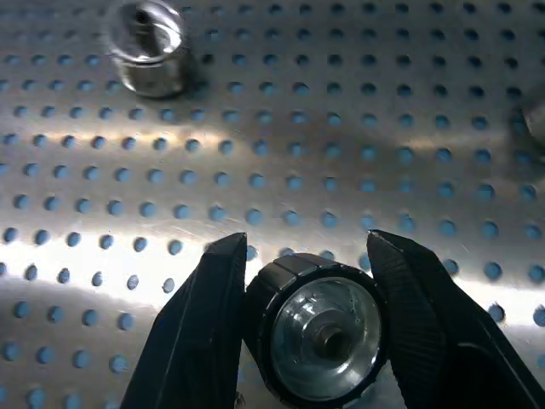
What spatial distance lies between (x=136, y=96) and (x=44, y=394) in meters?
0.134

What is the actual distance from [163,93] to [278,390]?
0.143m

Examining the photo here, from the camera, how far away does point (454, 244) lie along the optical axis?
142 mm

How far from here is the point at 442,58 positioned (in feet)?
0.553

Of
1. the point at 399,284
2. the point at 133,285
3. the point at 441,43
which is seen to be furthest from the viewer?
the point at 441,43

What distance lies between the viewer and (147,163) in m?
0.157

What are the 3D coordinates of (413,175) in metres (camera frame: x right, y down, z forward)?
(0.066, -0.012, 0.152)

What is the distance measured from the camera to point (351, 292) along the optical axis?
0.079 metres

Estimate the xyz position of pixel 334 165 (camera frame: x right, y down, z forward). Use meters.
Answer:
(0.030, -0.017, 0.153)

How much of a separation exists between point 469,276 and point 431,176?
0.045 m

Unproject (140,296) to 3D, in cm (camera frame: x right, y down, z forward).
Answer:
(-5.2, 3.8, 13.6)

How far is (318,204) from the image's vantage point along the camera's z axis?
147 mm

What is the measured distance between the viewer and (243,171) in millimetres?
151

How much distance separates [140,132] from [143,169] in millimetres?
20

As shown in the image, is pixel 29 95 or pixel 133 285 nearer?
pixel 133 285

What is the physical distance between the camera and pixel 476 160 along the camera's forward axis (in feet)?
0.496

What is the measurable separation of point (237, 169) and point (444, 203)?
3.65 inches

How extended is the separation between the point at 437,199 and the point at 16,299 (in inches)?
7.31

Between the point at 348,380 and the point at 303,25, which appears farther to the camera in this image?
the point at 303,25

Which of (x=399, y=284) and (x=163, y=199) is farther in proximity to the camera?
(x=163, y=199)

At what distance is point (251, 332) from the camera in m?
0.077

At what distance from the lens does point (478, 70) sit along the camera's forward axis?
16.5 cm

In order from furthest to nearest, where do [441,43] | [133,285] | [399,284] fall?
[441,43], [133,285], [399,284]
